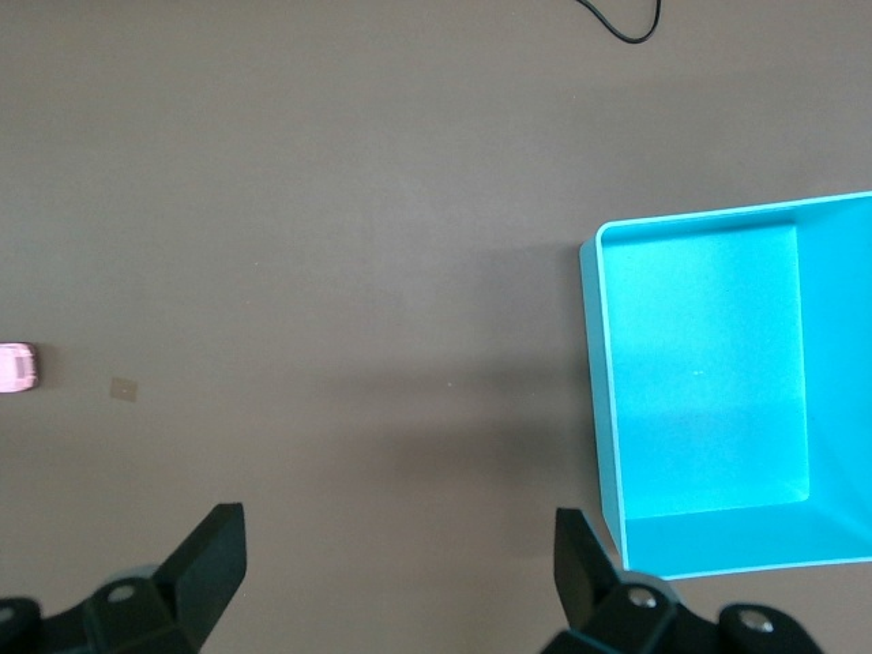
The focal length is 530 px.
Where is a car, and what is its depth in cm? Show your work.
Pixel: (19, 375)
Endpoints: (19, 342), (19, 391)
Size in pixels = 391 − 342 = 49 px
Physical size ≈ 5.2 cm
Depth = focal length × physical size / size in pixels = 530 × 5.2 / 49 = 56.2 cm
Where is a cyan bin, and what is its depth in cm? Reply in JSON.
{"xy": [728, 316], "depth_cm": 53.8}
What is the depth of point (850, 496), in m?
0.494
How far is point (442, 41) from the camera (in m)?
0.525
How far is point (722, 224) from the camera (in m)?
0.507
